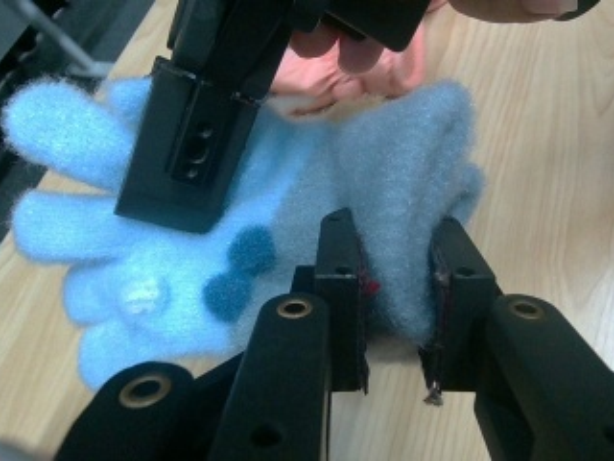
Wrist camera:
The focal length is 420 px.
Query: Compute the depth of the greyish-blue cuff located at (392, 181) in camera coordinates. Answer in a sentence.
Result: The greyish-blue cuff located at (392, 181) sits 8.9 cm from the camera.
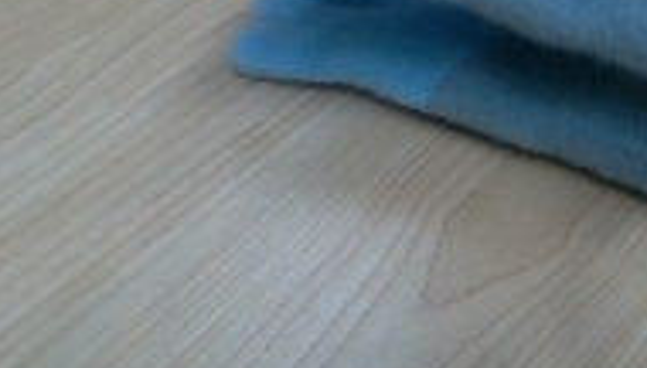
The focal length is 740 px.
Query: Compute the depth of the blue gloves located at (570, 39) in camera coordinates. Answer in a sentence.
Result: The blue gloves located at (570, 39) sits 15.4 cm from the camera.
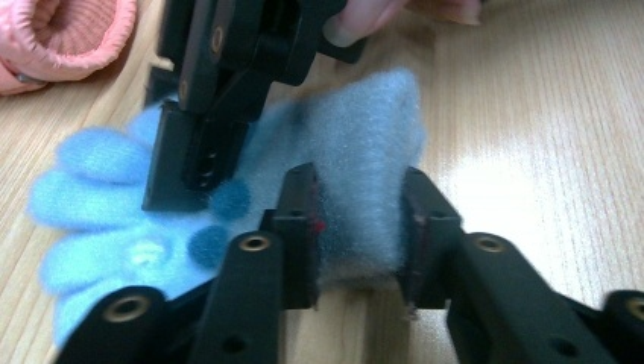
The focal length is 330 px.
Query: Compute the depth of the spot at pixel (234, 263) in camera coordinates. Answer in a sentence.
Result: The spot at pixel (234, 263) sits 6.2 cm from the camera.
